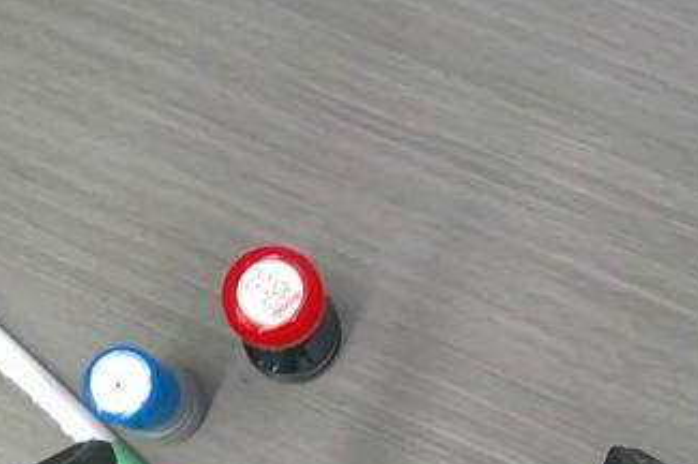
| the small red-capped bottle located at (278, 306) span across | 3.3 cm |
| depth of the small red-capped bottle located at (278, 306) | 28.5 cm |
